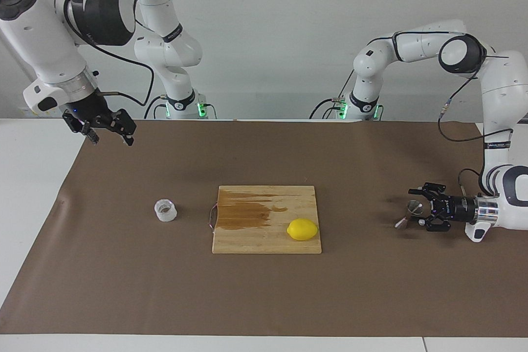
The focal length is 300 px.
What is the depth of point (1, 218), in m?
0.97
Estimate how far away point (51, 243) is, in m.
0.92
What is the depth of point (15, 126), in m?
1.21
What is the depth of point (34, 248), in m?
0.91
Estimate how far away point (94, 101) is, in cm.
61.6
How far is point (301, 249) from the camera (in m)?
0.90
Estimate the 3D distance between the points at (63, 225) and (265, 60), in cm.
129.5
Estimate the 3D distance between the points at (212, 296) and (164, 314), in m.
0.13
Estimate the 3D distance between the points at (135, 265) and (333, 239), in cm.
60.5
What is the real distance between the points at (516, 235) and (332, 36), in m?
1.23
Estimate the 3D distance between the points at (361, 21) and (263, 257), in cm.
132.6
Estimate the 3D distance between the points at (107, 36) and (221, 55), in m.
1.22
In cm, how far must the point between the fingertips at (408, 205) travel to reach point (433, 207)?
6.6
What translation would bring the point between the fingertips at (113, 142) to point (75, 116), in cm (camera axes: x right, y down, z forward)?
-1.6, -3.9, -12.4
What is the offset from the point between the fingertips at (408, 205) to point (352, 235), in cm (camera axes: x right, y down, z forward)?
-15.9, 10.2, 4.4
